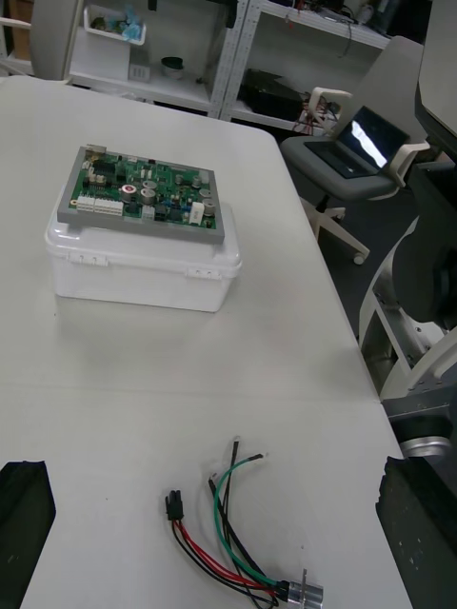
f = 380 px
1. Range to the surface at (115, 401)? Roughly is fine. Don't use digits.
Forty-four centimetres.
2. From the camera, how far is the surface at (130, 588)? Roughly is fine. Don't use digits.
Thirty-two centimetres.
3. Is it the case that the surface at (355, 352) is closer to the camera than the surface at (138, 553)?
No.
4. Tell me the distance from the camera to the surface at (118, 76). Roughly is fine. Don't use digits.
Two hundred fifty-one centimetres.
